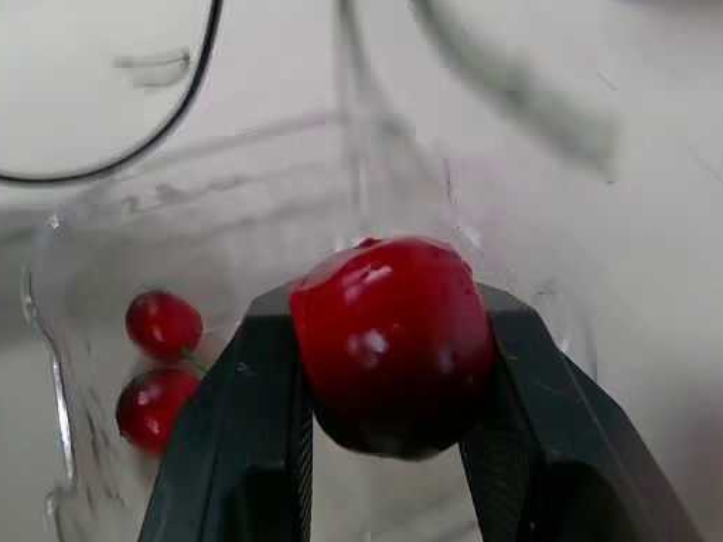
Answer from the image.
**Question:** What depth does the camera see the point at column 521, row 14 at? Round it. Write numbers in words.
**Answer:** thirty-nine centimetres

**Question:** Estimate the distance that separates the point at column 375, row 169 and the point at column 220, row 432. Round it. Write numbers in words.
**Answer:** twenty-five centimetres

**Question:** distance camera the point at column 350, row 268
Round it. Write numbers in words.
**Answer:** seven centimetres

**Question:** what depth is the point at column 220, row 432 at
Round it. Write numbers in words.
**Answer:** six centimetres

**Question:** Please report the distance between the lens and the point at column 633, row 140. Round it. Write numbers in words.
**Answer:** thirty-one centimetres

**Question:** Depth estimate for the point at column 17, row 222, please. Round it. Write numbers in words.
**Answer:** twenty-eight centimetres

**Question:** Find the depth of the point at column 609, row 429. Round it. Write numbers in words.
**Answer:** six centimetres

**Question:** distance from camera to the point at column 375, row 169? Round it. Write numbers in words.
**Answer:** thirty centimetres

